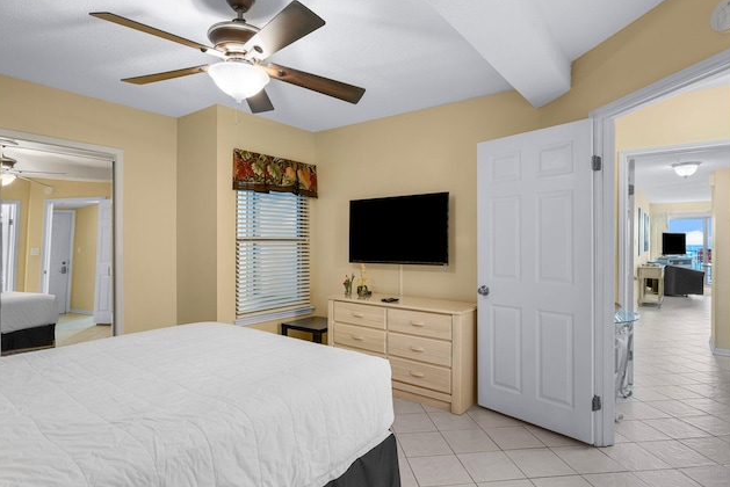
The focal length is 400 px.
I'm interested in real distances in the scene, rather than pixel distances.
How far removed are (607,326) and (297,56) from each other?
274 cm

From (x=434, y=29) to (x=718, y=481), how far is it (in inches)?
120

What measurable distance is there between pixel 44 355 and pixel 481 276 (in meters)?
2.86

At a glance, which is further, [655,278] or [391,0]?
[655,278]

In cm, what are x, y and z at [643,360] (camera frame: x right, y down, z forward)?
(313, 131, 445)

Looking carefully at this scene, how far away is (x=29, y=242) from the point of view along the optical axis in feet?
10.3

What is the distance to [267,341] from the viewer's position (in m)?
2.32

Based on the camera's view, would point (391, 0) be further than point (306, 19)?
Yes

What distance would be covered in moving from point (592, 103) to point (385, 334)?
2369 mm

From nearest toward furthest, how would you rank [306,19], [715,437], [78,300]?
[306,19] < [715,437] < [78,300]

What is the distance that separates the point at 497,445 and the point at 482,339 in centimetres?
81

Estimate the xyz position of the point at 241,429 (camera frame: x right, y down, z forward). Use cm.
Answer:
(-42, 63, 134)

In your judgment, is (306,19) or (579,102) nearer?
(306,19)

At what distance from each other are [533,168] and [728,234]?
3.76 metres

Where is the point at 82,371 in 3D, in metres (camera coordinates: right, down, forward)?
(-1.27, 0.58, 1.78)

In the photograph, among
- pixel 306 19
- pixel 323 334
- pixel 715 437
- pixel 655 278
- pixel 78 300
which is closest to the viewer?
pixel 306 19

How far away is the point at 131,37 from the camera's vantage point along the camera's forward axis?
2.52 metres

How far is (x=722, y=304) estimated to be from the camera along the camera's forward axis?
4.63 metres

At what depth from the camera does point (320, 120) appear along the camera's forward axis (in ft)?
14.0

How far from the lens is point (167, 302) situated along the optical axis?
4035 millimetres

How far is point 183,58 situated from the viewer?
110 inches

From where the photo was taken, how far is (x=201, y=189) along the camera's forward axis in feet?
12.6

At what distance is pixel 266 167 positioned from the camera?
13.4 ft
